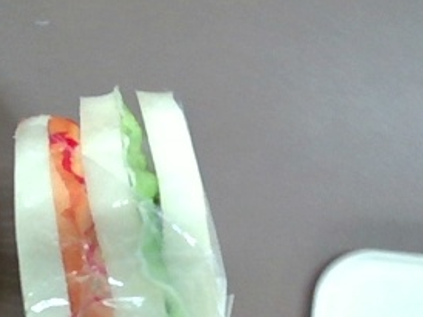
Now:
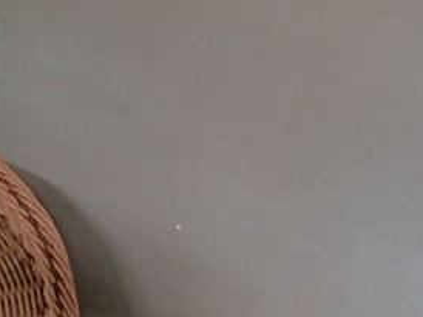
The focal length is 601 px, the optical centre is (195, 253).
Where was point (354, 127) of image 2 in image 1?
out of view
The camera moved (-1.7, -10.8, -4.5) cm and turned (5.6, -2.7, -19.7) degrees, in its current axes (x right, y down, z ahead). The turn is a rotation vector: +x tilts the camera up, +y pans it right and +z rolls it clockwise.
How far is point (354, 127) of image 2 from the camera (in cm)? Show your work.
Match in image 1: out of view, so can't triangulate
Estimated depth ≈ 41.7 cm
